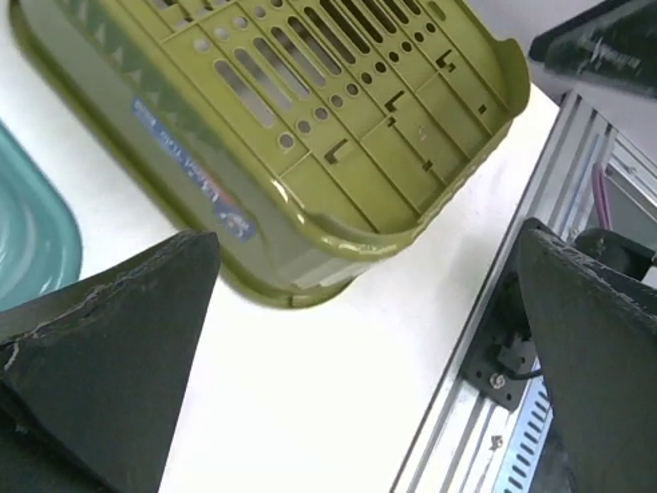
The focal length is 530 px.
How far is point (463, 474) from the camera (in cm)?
46.7
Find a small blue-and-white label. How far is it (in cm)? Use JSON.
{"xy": [226, 212], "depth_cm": 36.4}
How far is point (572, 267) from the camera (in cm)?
10.9
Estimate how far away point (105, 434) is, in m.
0.090
